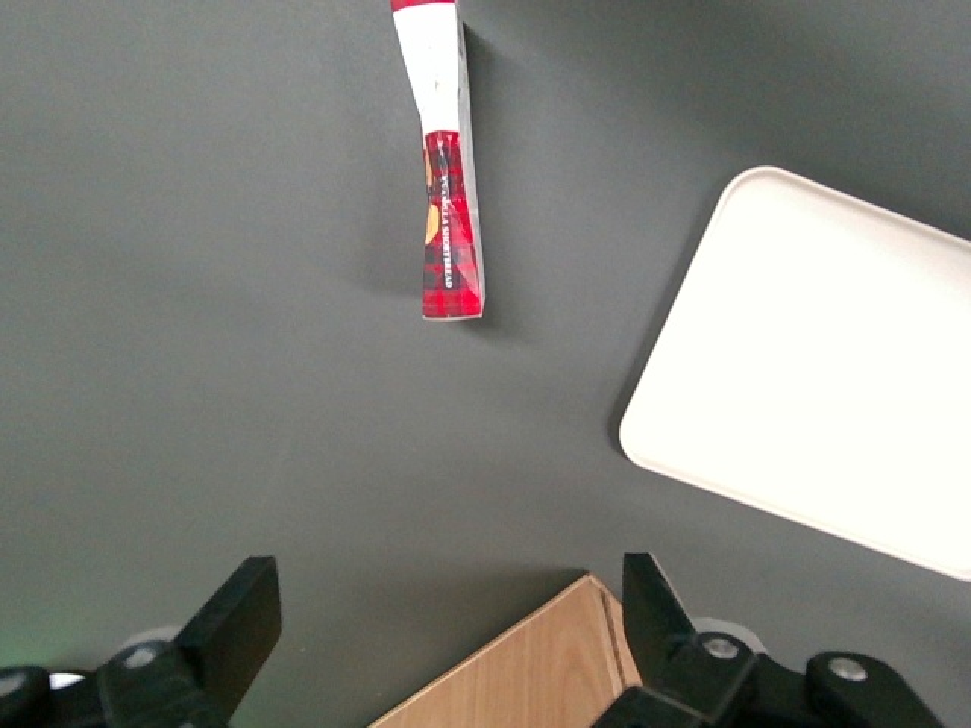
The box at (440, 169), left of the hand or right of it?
Left, judging by the image.
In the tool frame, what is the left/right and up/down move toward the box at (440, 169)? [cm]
The gripper should go 1.7cm left and 14.3cm up.
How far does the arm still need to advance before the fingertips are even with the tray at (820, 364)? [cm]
33.1cm or so.
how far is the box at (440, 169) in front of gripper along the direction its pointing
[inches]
Something like 9.1in.
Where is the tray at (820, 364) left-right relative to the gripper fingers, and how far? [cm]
About 29.1cm right, I think.
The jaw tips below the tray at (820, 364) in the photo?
Yes.
